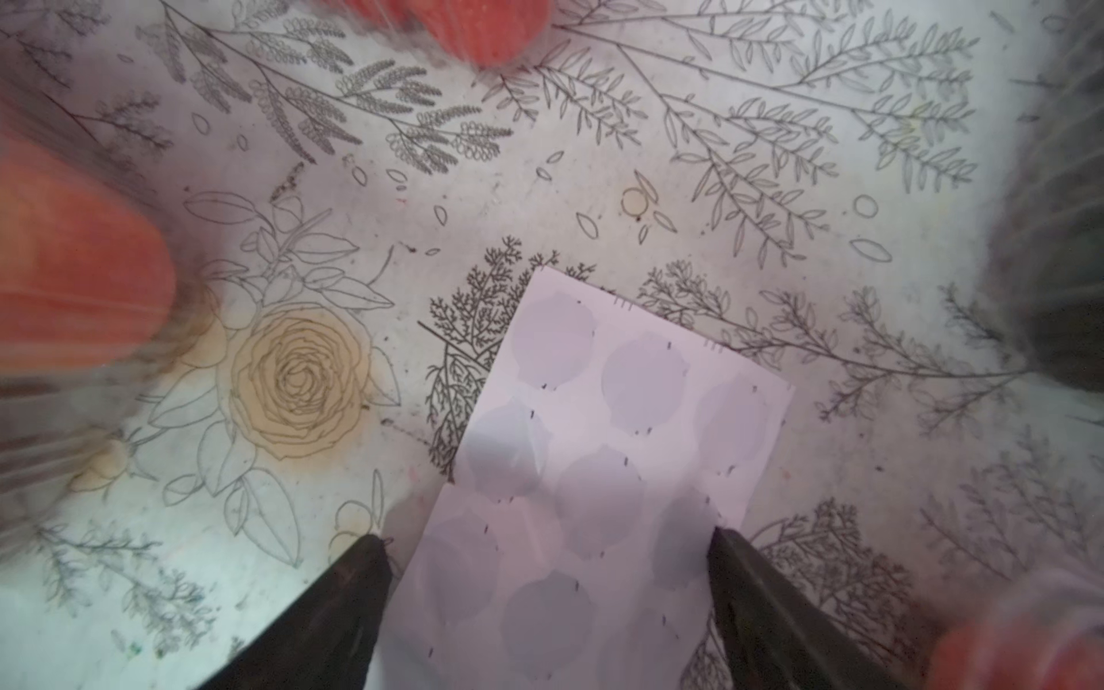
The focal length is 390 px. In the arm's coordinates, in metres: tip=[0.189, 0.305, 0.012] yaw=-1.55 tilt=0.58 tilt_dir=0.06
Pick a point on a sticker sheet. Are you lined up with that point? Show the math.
Sticker sheet: pixel (596, 447)
Going straight down, the gripper lands at: (548, 550)
Offset right in the picture ≈ 0.013 m
Offset up in the picture ≈ 0.025 m
Picture right, in the arm's axes = (cos(yaw), sin(yaw)) = (cos(-1.55), sin(-1.55)) = (0.021, -1.000)
Picture up, in the arm's axes = (-sin(yaw), cos(yaw)) = (1.000, 0.021)
Move = offset right × picture right + offset up × picture up = 0.013 × (0.021, -1.000) + 0.025 × (1.000, 0.021) = (0.025, -0.012) m
Goal = tip + move = (0.189, 0.305) + (0.025, -0.012) = (0.214, 0.293) m
Length of the move = √(0.025² + (-0.012)²) = 0.028 m
Lined up (within 0.02 m)? 0.028 ≥ 0.02, so no
